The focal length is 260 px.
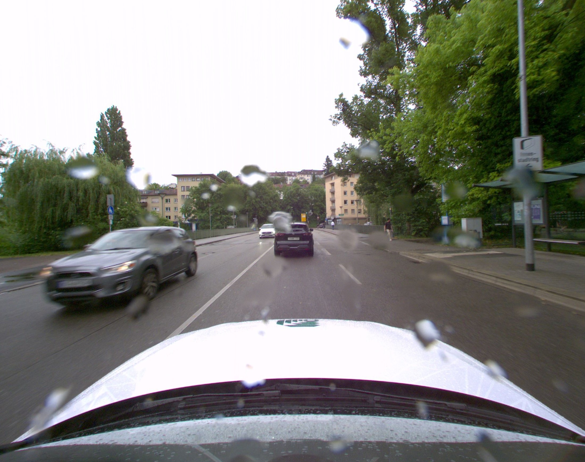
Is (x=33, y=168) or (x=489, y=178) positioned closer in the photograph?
(x=489, y=178)

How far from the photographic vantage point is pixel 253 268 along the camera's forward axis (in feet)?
28.9

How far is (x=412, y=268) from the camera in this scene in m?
8.39

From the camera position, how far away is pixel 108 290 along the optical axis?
5.23 m

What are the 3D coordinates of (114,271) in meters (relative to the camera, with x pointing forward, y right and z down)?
(5.32, -3.63, 0.80)

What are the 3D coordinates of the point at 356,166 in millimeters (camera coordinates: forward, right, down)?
(23191, 5809, -5765)

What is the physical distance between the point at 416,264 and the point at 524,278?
10.9ft

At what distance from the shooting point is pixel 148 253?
5691mm

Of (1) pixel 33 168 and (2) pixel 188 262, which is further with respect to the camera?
(1) pixel 33 168

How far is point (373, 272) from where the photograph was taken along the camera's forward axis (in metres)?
7.79

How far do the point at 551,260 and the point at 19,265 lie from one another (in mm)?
21851

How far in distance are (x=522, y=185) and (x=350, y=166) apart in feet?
45.9

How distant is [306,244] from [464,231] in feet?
25.1

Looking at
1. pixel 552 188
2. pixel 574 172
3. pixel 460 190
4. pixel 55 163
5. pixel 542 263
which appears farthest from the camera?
pixel 55 163

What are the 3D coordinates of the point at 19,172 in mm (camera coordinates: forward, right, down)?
(18491, -19517, -4142)

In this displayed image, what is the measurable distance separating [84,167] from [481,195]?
28.0 metres

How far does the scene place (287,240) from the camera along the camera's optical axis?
1119 cm

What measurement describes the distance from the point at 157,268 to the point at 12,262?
15.0 metres

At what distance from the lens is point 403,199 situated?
21259mm

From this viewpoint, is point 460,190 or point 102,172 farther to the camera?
point 102,172

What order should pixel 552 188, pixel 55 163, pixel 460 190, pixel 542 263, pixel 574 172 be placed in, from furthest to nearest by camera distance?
1. pixel 55 163
2. pixel 460 190
3. pixel 552 188
4. pixel 574 172
5. pixel 542 263

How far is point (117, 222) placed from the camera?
65.3 ft

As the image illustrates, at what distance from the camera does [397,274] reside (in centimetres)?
739
